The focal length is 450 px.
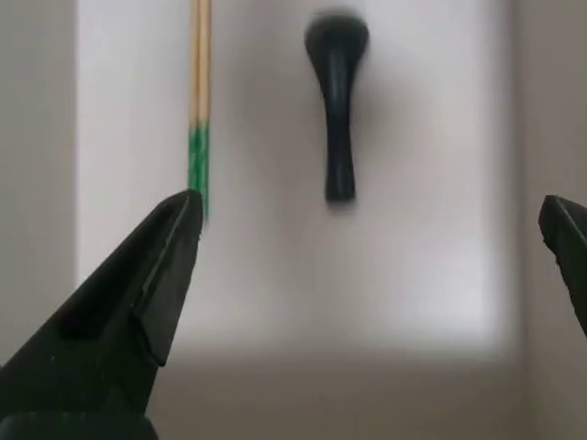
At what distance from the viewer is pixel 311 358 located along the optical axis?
1.066ft

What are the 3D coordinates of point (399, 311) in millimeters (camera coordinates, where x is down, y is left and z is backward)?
(67, -77, -318)

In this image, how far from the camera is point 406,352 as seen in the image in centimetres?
31.7

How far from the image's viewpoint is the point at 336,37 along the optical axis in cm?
30.4

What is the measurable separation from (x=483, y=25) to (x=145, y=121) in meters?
0.254

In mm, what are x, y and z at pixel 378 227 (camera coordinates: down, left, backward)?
(6, -62, -320)

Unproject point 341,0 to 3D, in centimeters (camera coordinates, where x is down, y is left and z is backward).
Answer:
(-15.8, -3.5, -31.9)

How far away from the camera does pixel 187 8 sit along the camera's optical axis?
32.9 cm

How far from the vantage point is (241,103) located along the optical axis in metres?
0.328

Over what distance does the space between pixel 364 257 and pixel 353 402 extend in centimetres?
10.5

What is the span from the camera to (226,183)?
0.331 m

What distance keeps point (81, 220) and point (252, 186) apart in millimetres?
124

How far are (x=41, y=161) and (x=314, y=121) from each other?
0.181 metres

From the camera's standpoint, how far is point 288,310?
0.328m

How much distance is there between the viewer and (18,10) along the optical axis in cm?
28.8

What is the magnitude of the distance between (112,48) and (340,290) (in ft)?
0.783

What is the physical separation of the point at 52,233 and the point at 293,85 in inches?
7.55

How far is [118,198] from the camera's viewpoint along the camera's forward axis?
1.103 ft
